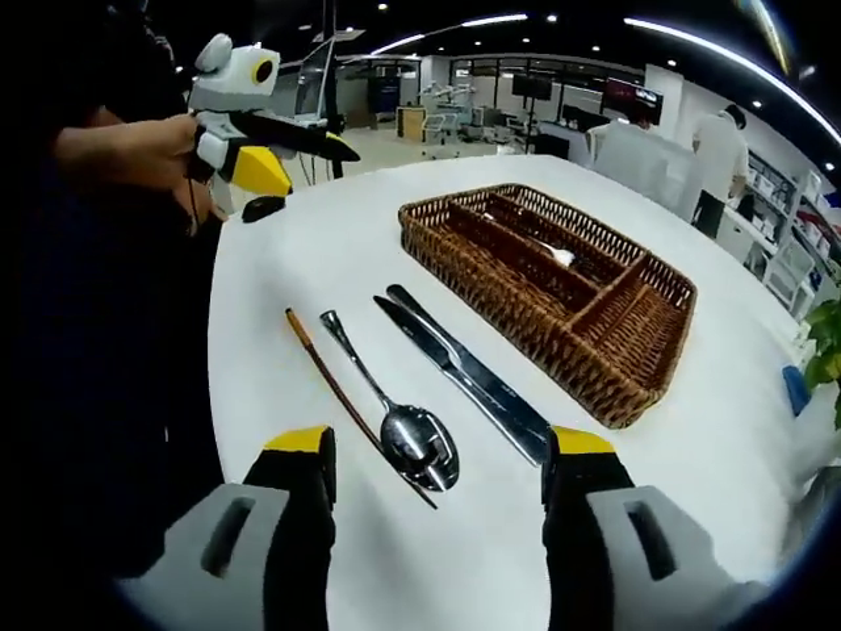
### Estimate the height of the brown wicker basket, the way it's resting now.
In this pose, the height of the brown wicker basket is 53 millimetres.

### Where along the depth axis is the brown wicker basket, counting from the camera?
Along the camera's viewing axis, the brown wicker basket is 264 millimetres out.

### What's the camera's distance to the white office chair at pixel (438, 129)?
From the viewpoint of this photo, the white office chair at pixel (438, 129) is 3482 millimetres away.

